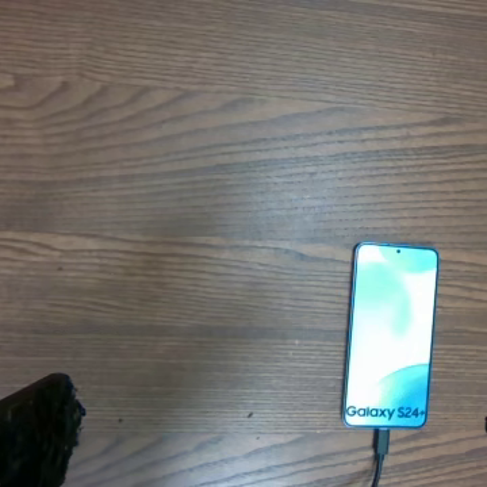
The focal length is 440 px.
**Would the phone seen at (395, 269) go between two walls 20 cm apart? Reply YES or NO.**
YES

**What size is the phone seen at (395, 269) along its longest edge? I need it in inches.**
6.1 in

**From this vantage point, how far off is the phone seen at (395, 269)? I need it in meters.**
0.377 m

